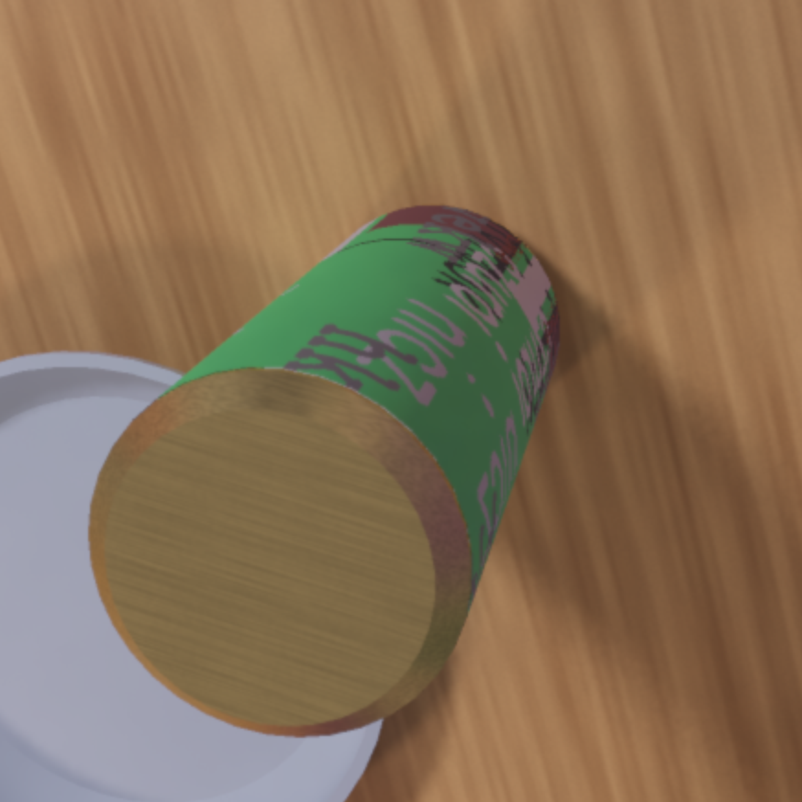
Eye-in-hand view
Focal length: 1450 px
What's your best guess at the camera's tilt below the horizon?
~70°
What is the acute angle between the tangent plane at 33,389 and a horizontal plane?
~38°
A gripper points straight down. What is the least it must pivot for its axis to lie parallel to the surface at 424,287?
~0°
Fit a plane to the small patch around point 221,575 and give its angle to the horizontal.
~0°
